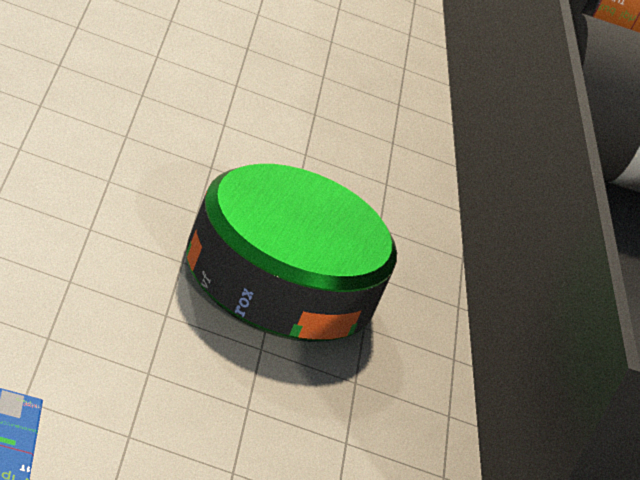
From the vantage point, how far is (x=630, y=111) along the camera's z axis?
3.286 feet

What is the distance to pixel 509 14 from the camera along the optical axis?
1003mm

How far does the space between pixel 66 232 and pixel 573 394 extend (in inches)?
9.30

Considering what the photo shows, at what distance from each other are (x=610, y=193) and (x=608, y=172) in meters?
0.02

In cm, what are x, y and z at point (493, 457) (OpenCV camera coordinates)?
(6.8, 8.5, 81.1)

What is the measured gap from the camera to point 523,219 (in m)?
0.87

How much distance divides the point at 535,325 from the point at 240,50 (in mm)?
291

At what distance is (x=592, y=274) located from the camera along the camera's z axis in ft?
2.49

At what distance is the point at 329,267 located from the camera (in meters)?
0.84

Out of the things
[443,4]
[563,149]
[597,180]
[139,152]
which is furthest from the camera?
[443,4]

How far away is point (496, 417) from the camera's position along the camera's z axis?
32.42 inches

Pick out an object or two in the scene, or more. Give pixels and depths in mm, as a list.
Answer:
- can (290,252): 838 mm

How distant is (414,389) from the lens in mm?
852

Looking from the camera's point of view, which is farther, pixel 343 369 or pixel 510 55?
pixel 510 55

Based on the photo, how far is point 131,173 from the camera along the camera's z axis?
91.1 centimetres

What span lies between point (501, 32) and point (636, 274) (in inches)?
5.31

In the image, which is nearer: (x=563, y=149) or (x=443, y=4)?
(x=563, y=149)

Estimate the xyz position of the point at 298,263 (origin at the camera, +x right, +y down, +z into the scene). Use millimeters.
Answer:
(-9, 9, 833)
